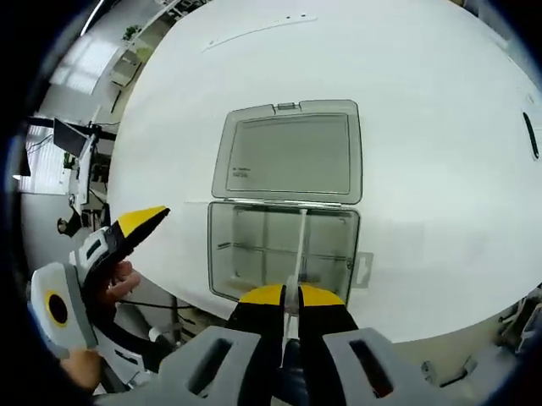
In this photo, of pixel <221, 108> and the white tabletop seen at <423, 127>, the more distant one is pixel <221, 108>.
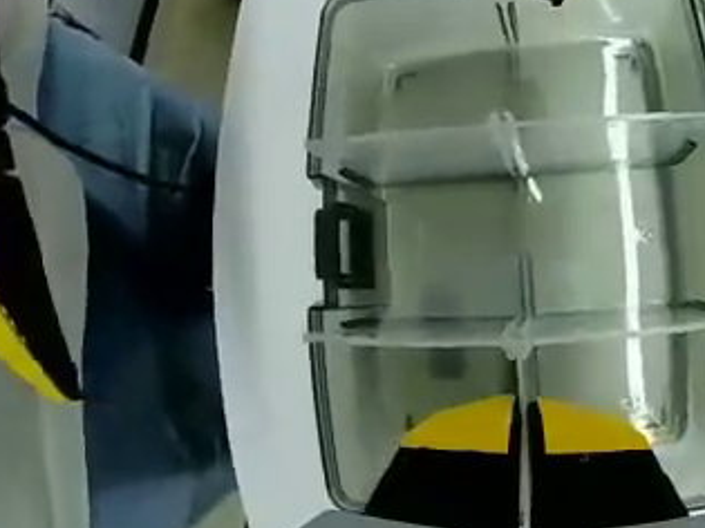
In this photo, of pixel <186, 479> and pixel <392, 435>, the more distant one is pixel <186, 479>.
